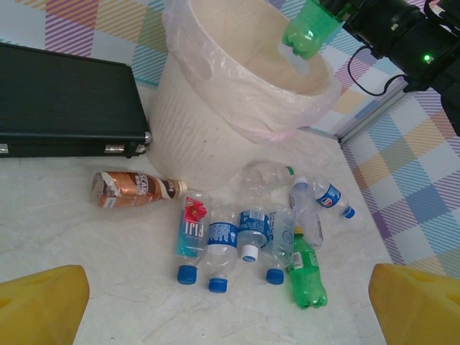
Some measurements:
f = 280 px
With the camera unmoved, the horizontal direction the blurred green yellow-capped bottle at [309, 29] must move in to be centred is left.
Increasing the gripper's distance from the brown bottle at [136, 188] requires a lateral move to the right.
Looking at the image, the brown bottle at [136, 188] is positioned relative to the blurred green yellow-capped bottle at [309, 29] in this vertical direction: down.
